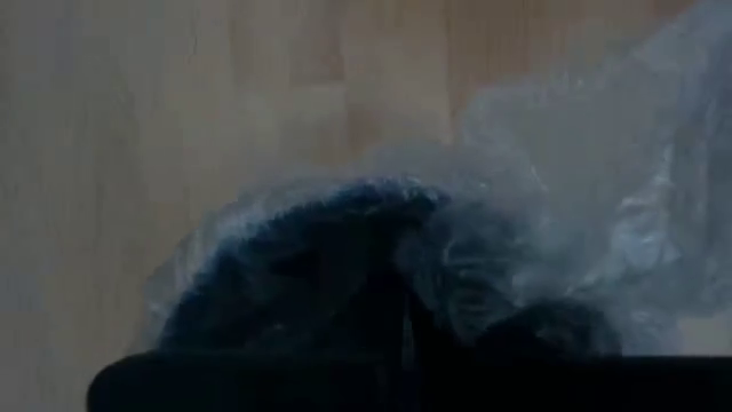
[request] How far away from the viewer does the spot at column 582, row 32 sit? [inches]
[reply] 5.7 inches
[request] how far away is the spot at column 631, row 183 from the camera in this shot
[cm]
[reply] 16.6 centimetres
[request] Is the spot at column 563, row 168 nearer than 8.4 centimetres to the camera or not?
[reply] No
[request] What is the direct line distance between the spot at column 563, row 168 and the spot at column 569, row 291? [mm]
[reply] 57 millimetres
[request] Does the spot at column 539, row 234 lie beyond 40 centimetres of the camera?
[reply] No
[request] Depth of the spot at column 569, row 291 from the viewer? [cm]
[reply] 17.1 centimetres
